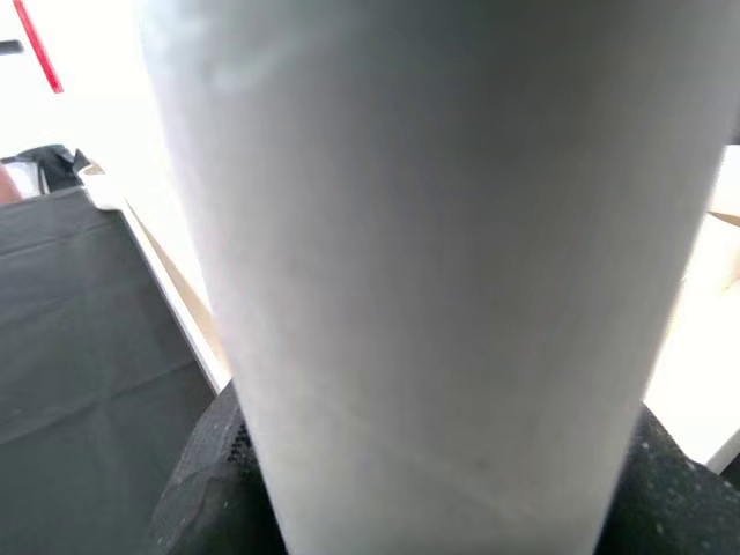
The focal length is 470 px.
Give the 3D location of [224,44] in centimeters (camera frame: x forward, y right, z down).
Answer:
(4.3, -1.4, -2.1)

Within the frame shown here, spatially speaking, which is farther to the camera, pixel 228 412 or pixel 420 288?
pixel 228 412

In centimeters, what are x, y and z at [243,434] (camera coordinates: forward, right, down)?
(6.6, -1.8, 2.3)

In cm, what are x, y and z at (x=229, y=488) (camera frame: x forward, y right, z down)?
(6.0, -1.8, 2.8)

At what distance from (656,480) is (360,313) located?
0.154 feet

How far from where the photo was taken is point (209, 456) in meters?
0.06

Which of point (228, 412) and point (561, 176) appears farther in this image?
point (228, 412)

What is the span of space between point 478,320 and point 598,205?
0.053ft

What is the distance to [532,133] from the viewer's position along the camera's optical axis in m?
0.04

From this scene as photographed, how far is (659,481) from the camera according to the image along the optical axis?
0.203 ft

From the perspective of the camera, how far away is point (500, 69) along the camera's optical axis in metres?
0.04

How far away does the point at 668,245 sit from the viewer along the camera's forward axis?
5.1 cm

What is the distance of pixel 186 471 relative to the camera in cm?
6.2

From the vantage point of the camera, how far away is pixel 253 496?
0.06 m

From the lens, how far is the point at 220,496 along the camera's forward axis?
0.06 meters

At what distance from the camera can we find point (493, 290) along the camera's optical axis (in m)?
0.05

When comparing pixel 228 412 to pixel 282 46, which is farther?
pixel 228 412

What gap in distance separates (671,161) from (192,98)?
4.8 cm

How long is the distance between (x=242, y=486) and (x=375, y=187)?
43 mm
